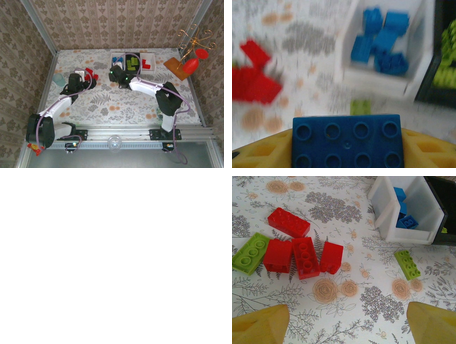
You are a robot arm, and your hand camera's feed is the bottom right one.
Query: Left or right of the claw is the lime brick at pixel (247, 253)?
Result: Left.
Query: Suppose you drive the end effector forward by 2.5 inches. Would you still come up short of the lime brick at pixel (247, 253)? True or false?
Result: True.
